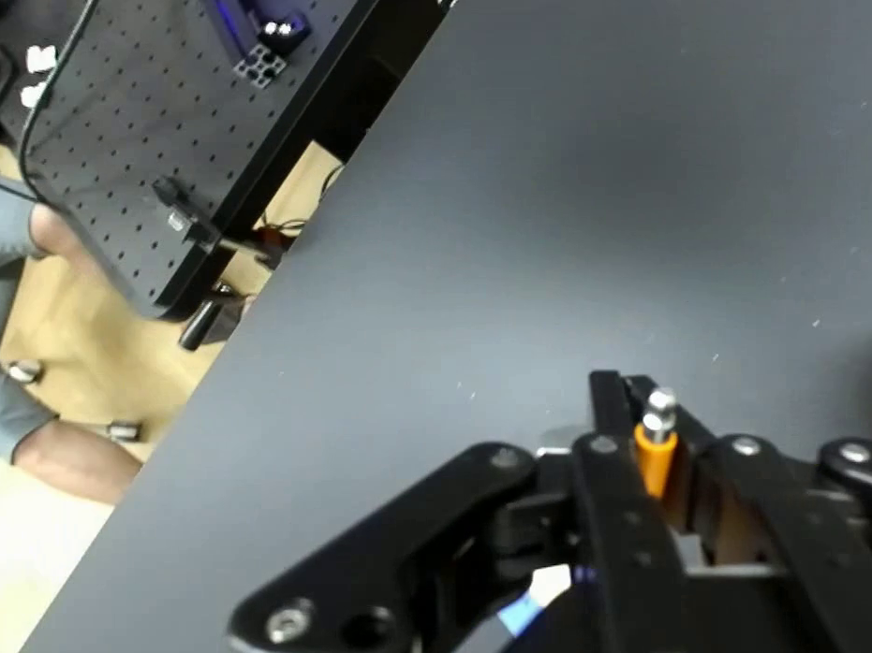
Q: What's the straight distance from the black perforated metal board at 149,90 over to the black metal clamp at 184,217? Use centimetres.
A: 17.0cm
